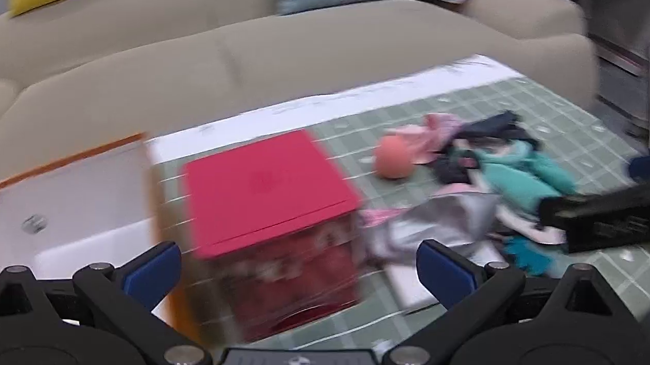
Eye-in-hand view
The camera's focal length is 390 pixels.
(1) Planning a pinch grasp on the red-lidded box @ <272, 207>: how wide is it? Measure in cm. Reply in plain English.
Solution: Probably around 11.2cm.
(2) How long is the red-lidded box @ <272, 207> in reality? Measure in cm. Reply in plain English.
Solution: I'd put the red-lidded box @ <272, 207> at 16.8cm.
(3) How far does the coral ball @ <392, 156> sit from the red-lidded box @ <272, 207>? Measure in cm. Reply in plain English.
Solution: Around 22.2cm.
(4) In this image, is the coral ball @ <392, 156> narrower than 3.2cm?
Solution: no
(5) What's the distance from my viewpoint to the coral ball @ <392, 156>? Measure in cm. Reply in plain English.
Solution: Somewhere near 45.1cm.
